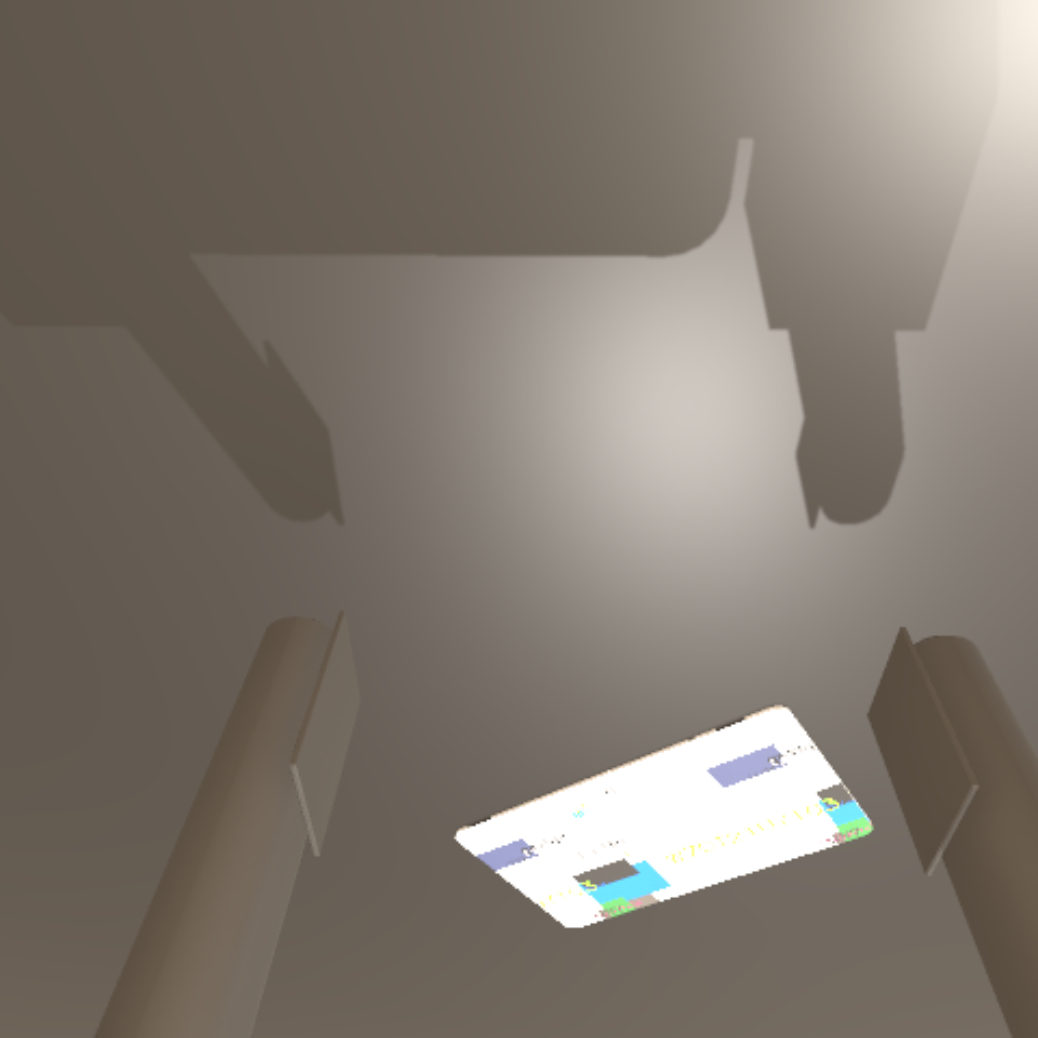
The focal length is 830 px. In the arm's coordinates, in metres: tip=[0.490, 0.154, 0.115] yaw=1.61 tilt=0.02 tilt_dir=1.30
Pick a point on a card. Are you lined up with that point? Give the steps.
Card: at (673, 820)
Spot straight below the gripper: (607, 550)
Error right in the picture ≈ 0.020 m
Error up in the picture ≈ -0.081 m
Picture right, in the arm's axes = (cos(yaw), sin(yaw)) = (cos(1.61), sin(1.61)) = (-0.039, 0.999)
Picture up, in the arm's axes = (-sin(yaw), cos(yaw)) = (-0.999, -0.039)
Move = error right · picture right + error up · picture up = 0.020 · (-0.039, 0.999) + (-0.081) · (-0.999, -0.039) = (0.080, 0.023) m
Target = tip + move = (0.490, 0.154) + (0.080, 0.023) = (0.570, 0.177) m
Length of the move = √(0.080² + 0.023²) = 0.083 m
Lined up (within 0.02 m)? 0.083 ≥ 0.02, so no
